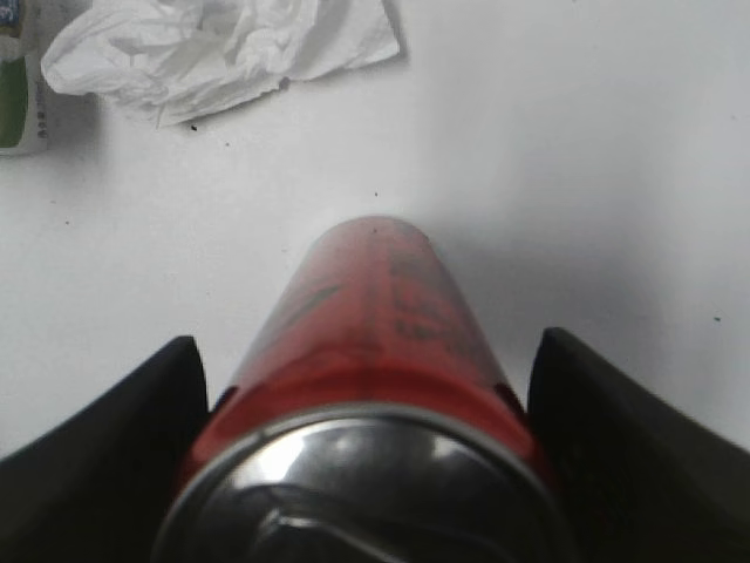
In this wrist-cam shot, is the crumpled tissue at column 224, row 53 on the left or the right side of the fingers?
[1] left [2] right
1
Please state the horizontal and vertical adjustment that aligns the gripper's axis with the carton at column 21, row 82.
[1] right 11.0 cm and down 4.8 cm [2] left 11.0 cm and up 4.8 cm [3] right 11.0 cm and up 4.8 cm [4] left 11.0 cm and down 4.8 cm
2
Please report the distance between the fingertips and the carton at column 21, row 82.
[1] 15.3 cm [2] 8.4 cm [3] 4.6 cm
1
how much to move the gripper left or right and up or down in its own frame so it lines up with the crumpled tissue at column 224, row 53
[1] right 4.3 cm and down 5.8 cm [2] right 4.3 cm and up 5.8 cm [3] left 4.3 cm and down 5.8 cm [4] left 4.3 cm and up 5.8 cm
4
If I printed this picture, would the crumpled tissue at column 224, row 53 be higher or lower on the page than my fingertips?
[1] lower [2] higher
2
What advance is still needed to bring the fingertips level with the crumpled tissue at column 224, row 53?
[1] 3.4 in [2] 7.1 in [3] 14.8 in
1
